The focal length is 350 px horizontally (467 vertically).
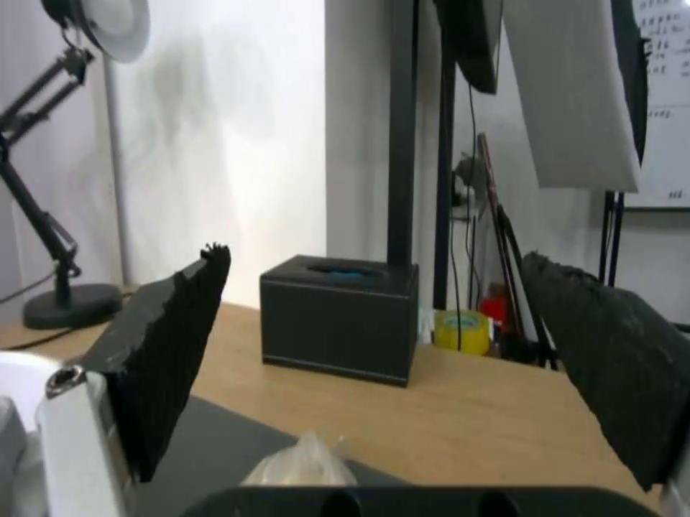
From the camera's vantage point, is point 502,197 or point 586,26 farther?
point 502,197

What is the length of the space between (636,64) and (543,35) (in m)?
0.331

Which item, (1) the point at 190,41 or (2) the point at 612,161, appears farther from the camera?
(2) the point at 612,161

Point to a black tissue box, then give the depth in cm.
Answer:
(338, 319), 43.3 cm

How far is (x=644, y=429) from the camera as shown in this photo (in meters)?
0.079

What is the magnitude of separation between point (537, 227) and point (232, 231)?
7.903 ft

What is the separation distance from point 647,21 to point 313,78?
89.28 inches

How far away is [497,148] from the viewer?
2.537 m

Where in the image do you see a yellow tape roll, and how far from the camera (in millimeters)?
(474, 339), 852 millimeters

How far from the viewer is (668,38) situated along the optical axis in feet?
6.094

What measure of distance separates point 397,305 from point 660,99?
236.6cm

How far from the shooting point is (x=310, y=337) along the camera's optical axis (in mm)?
449

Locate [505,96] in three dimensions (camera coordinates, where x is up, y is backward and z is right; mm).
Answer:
(851, -2456, 1118)

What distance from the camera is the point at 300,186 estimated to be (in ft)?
2.007

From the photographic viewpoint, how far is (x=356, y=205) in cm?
71.3

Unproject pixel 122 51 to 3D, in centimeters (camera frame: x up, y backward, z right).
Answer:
(24.7, -55.3, -36.1)

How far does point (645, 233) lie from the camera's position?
7.257ft

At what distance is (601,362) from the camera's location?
0.089 m

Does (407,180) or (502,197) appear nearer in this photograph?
(407,180)
